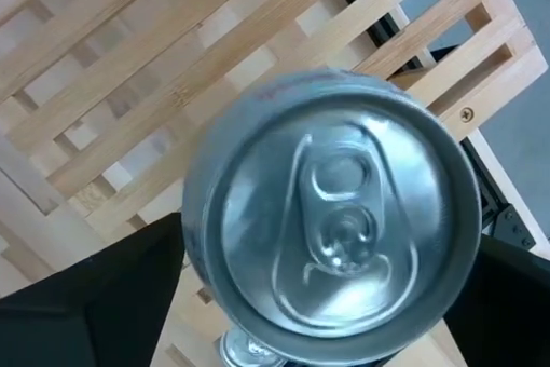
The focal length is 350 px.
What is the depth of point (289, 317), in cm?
8.0
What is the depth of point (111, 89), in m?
0.170
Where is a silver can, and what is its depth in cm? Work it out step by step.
Position in the image: (331, 209)
Edges: (229, 317), (431, 116)
Apparent size = √((431 - 229)² + (317 - 116)²) = 285 px
True size ≈ 6.2 cm
Depth = focal length · true size / apparent size = 350 · 6.2 / 285 = 7.6 cm
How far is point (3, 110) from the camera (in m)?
0.166
